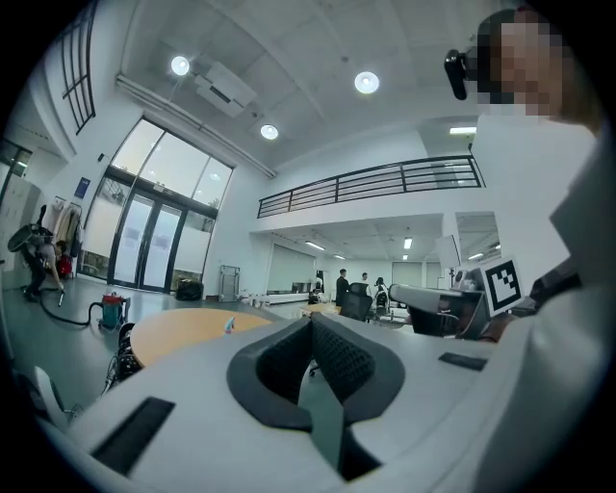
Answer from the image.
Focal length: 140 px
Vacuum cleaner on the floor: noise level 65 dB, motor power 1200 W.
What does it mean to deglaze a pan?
Loosening browned bits with liquid
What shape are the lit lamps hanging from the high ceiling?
Round
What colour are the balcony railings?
The balcony railings are black.
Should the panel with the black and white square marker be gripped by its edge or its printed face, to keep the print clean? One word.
Edge
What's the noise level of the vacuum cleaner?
65 dB
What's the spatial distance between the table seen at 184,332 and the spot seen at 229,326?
Around 0.38 meters.
